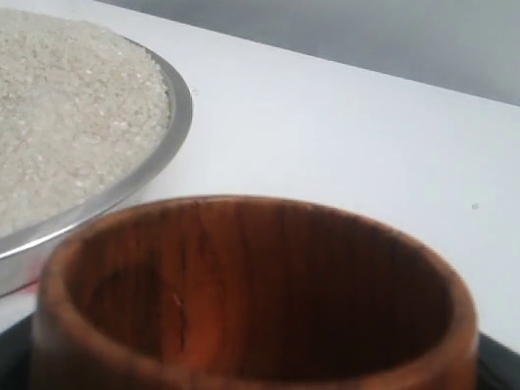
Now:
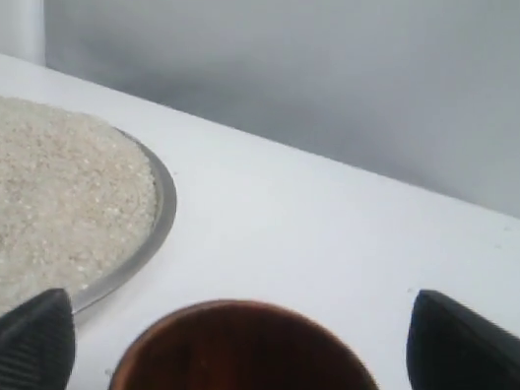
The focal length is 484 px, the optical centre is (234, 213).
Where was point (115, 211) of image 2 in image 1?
[123, 125]
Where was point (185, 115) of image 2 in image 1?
[205, 32]
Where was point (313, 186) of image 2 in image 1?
[353, 100]
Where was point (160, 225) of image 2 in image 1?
[172, 134]
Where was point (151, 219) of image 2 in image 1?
[163, 131]
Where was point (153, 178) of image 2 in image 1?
[165, 87]
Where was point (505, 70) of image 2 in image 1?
out of view
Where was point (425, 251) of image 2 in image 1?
[490, 165]
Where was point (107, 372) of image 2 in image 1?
hidden
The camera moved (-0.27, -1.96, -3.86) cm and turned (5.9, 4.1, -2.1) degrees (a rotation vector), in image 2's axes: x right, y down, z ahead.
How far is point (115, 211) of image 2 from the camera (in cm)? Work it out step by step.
Match in image 1: (123, 125)
Lens distortion: small
With the camera's turn undone = (123, 125) rotated by (-5.9, -4.1, 2.1) degrees = (90, 170)
Disparity in y = 170 − 211 = -41 px
Pixels from centre = 170 − 213 = -43 px
Depth = (focal length × move down − pixels from centre × move ahead) / disparity = (484 × (-1.96) − (-43) × (-3.86)) / (-41) = (-948.64 − 165.98) / (-41) = -1114.62 / (-41) = 27.2 cm
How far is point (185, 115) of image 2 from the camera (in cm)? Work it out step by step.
Match in image 1: (205, 32)
Lens distortion: small
With the camera's turn undone = (205, 32) rotated by (-5.9, -4.1, 2.1) degrees = (177, 84)
Disparity in y = 84 − 115 = -31 px
Pixels from centre = 84 − 213 = -129 px
Depth = (focal length × move down − pixels from centre × move ahead) / disparity = (484 × (-1.96) − (-129) × (-3.86)) / (-31) = (-948.64 − 497.94) / (-31) = -1446.58 / (-31) = 46.7 cm
